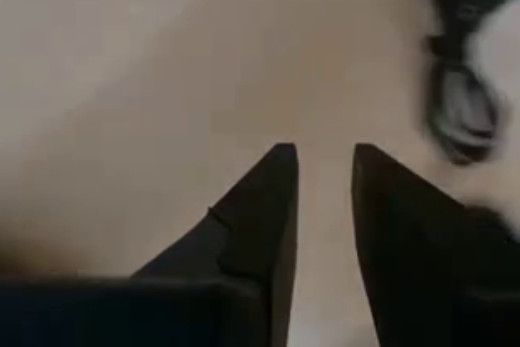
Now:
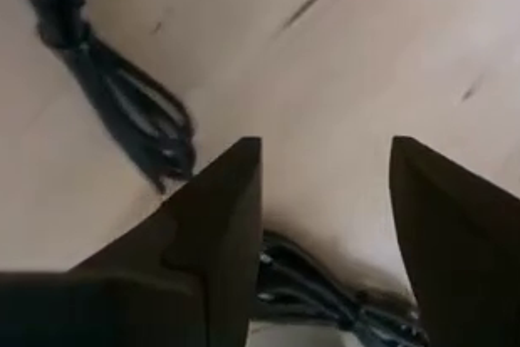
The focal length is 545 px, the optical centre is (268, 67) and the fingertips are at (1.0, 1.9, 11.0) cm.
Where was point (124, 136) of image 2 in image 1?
[423, 129]
